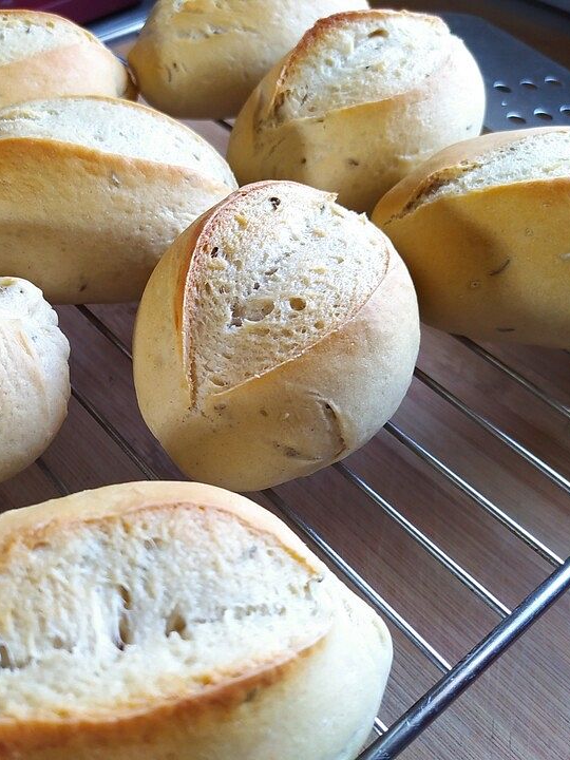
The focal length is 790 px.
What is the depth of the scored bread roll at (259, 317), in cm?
20.7
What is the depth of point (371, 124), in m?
0.27
